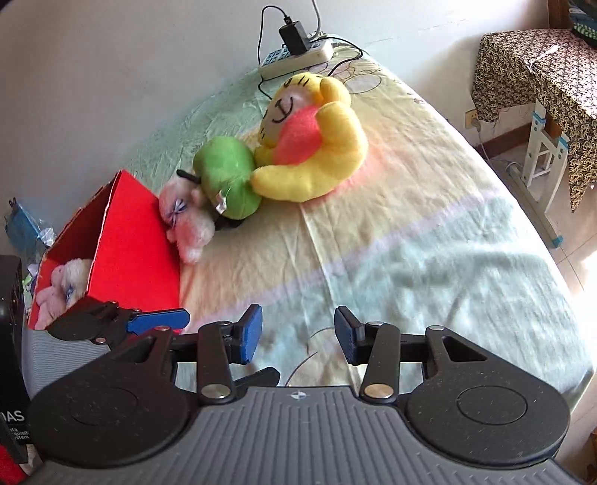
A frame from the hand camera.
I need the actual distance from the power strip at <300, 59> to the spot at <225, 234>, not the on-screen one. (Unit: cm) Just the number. 38.9
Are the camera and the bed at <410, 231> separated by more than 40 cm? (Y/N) N
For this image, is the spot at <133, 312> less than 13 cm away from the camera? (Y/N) N
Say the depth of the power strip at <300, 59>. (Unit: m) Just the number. 0.469
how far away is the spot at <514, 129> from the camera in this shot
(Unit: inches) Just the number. 35.2
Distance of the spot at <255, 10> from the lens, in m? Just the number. 0.480
